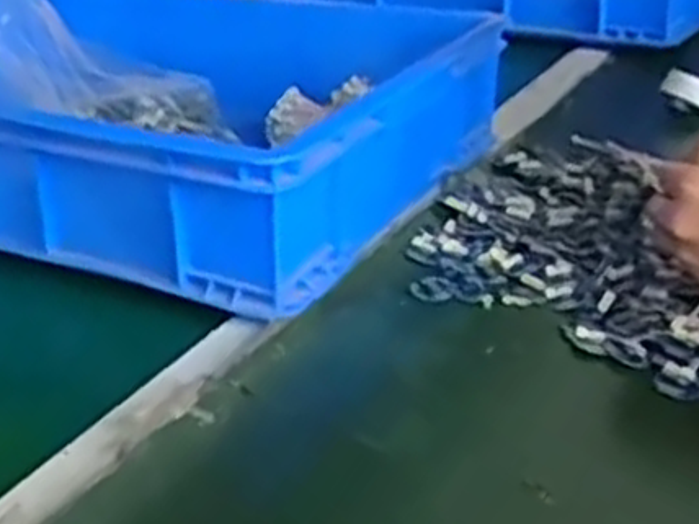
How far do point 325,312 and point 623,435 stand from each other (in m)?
0.20

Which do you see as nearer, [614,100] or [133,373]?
[133,373]

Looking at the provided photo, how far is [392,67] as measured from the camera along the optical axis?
1.18m

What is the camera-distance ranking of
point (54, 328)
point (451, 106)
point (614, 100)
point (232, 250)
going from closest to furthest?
point (232, 250) < point (54, 328) < point (451, 106) < point (614, 100)

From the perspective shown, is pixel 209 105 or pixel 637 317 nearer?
pixel 637 317

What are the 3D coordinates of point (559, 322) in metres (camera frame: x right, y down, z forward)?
(0.136, 0.039, 0.755)

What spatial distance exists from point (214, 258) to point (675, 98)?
0.61 m

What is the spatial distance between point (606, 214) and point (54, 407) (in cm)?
44.4

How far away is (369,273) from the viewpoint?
79.2 centimetres

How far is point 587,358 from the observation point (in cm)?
71.7

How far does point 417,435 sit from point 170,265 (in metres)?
0.22

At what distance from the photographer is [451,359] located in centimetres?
70.7

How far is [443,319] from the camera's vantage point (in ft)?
2.49

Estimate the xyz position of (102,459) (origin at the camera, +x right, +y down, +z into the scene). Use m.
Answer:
(-0.134, 0.107, 0.595)

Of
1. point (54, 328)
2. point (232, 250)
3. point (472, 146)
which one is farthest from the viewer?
point (472, 146)

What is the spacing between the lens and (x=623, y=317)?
2.461ft

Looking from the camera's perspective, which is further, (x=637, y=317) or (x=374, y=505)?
(x=637, y=317)

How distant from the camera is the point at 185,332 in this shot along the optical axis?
0.75m

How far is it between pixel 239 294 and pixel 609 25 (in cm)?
71.2

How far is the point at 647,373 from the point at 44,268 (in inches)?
16.79

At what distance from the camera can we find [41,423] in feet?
2.67

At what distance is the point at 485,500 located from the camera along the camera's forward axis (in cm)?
58.2

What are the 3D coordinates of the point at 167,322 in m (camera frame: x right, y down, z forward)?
(-0.124, 0.042, 0.754)
